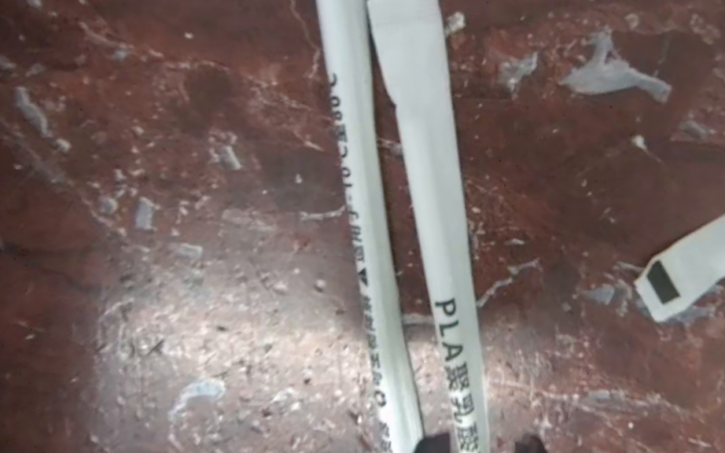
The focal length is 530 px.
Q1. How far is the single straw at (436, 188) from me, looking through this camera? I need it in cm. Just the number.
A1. 12.4

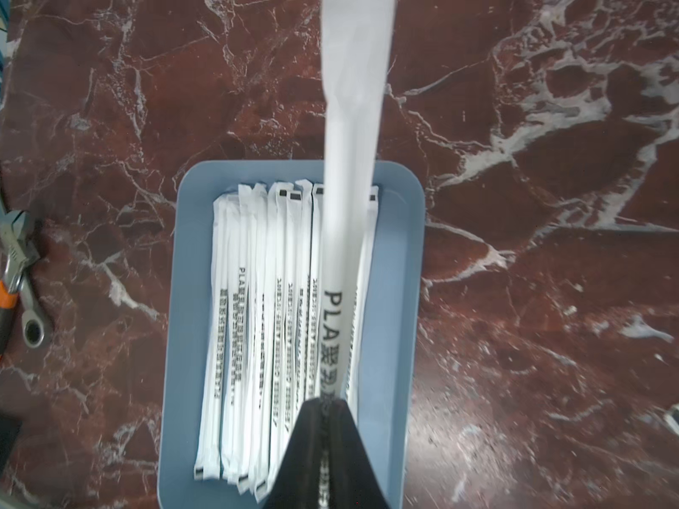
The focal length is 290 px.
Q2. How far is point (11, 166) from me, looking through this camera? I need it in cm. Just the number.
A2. 32.0

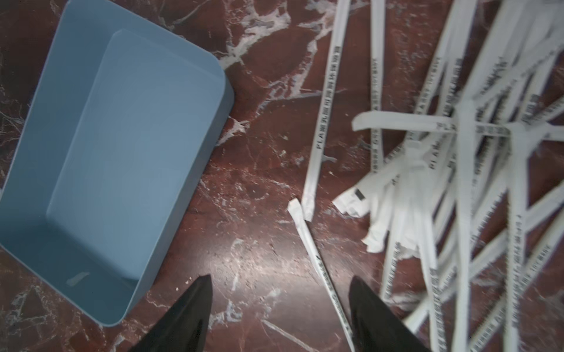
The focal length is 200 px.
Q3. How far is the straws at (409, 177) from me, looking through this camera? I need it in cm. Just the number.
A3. 17.1

